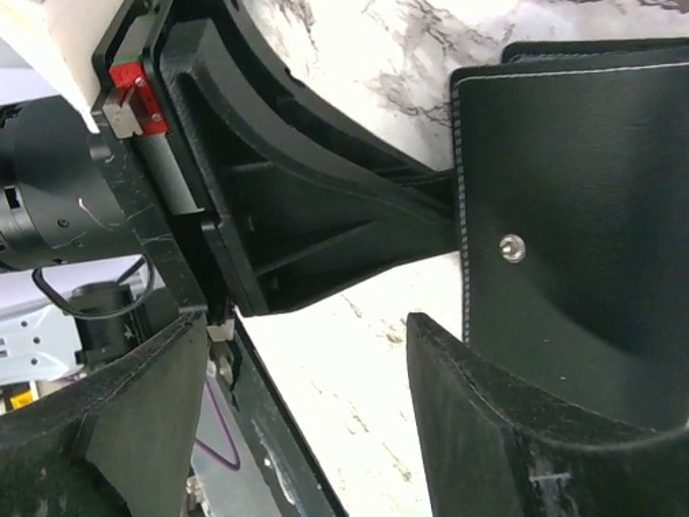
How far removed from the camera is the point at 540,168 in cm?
14.9

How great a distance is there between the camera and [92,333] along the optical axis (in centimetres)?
49.6

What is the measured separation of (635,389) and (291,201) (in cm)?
11.2

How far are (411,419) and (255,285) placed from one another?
0.496ft

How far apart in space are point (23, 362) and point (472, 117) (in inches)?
17.86

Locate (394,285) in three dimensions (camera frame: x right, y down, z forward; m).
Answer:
(0.025, 0.014, 0.269)

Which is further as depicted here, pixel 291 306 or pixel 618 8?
pixel 291 306

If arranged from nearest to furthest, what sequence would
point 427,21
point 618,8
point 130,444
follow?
point 130,444
point 618,8
point 427,21

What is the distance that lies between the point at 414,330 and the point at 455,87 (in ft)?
0.261

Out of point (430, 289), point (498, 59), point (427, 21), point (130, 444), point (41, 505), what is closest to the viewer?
point (41, 505)

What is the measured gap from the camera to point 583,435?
0.064 meters

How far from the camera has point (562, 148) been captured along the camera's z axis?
142 mm

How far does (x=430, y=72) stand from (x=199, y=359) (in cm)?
14.3

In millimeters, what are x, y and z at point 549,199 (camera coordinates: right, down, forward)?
(57, -16, 151)

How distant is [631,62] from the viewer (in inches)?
4.85

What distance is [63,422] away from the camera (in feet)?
0.242

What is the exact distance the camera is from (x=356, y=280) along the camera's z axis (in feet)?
0.633

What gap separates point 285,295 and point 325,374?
7.47 inches

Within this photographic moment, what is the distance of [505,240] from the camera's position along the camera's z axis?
16.7cm

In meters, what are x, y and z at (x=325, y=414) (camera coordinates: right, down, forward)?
(-0.014, 0.111, 0.383)

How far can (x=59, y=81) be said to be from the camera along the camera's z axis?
12.1 cm

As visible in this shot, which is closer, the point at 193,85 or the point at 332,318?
the point at 193,85

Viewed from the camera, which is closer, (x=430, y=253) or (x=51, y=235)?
(x=51, y=235)
